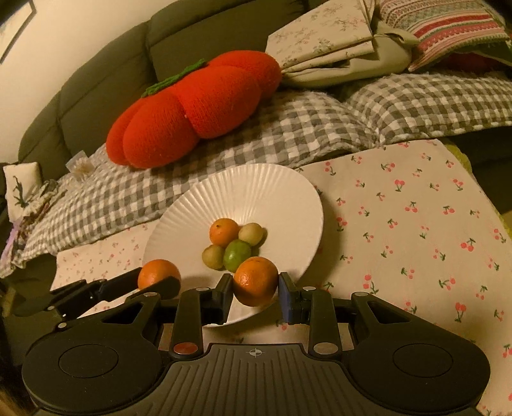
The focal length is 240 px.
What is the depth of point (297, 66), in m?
0.41
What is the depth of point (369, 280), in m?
0.19
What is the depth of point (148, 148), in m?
0.32
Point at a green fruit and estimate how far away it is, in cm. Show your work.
Pixel: (237, 252)
Endpoints: (224, 265), (247, 243)
Size in pixels = sqrt((247 - 224)^2 + (265 - 243)^2) = 32 px
True size ≈ 3.3 cm
Depth = focal length * true size / size in pixels = 240 * 3.3 / 32 = 24.8 cm
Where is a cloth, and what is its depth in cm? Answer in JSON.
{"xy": [413, 233], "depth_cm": 20.2}
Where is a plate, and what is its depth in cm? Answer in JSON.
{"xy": [274, 197], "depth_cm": 27.6}
